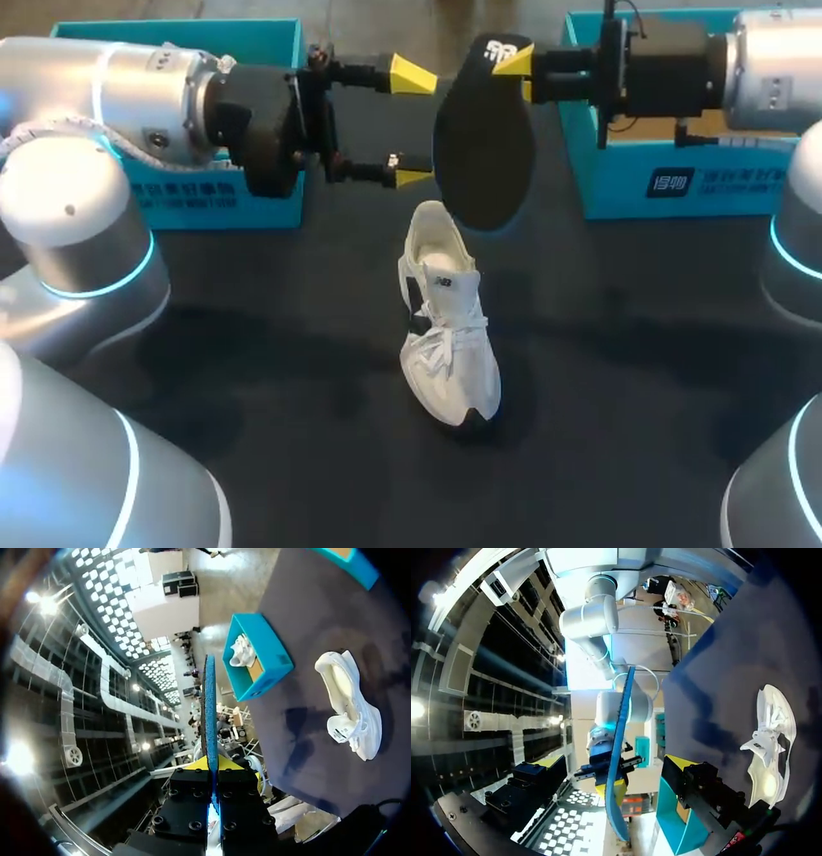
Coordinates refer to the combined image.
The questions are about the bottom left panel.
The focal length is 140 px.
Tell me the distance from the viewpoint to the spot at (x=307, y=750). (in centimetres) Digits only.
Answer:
44.5
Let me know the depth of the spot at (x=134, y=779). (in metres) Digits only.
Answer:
4.865
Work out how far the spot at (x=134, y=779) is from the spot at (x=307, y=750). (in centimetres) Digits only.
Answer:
690.3
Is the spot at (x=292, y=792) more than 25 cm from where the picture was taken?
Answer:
Yes.
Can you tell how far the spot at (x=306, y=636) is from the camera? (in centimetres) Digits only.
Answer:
32.1
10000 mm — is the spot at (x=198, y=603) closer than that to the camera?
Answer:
Yes.
